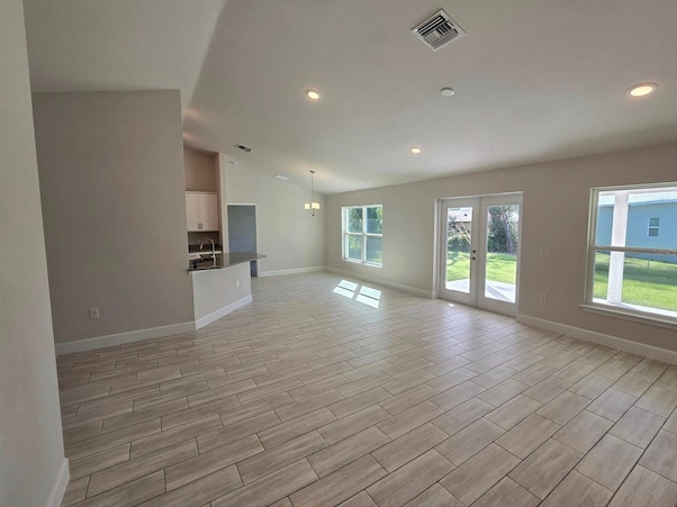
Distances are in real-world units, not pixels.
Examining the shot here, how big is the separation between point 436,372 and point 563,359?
1.54 meters

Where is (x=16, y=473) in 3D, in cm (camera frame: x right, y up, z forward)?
(-132, -90, 122)

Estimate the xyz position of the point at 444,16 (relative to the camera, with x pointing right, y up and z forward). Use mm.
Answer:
(727, 1624, 2045)

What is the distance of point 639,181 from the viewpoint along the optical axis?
3.35m

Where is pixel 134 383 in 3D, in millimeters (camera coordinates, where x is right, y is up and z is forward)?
(-1929, -1232, 2820)

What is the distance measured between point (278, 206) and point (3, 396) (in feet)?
24.6

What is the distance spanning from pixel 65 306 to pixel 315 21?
158 inches

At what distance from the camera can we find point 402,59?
2563 mm

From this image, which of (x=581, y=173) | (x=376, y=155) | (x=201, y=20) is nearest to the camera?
(x=201, y=20)

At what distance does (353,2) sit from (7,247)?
96.5 inches

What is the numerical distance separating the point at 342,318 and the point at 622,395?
3207mm

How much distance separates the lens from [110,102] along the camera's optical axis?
3502mm

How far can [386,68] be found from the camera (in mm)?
2722

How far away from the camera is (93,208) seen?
11.5ft

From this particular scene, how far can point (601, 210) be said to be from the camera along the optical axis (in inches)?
148

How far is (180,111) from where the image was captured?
150 inches

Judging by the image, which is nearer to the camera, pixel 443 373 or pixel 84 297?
pixel 443 373

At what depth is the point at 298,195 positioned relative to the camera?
8731mm

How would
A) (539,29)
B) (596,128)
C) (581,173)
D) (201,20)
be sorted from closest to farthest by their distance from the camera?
(539,29), (201,20), (596,128), (581,173)

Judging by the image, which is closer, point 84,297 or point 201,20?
point 201,20

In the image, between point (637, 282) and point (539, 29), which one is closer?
point (539, 29)

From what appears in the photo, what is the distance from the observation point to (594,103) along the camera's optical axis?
2731 mm

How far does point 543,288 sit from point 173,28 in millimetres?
5267
